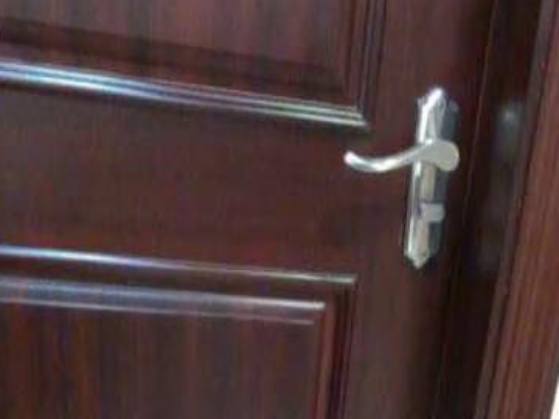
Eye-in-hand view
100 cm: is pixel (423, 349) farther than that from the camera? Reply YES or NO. NO
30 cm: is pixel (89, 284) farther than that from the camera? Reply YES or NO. YES
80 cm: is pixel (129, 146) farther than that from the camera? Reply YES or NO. NO
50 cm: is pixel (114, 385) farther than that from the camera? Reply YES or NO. YES
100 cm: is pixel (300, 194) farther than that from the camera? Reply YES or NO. NO
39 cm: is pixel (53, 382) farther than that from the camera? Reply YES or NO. YES
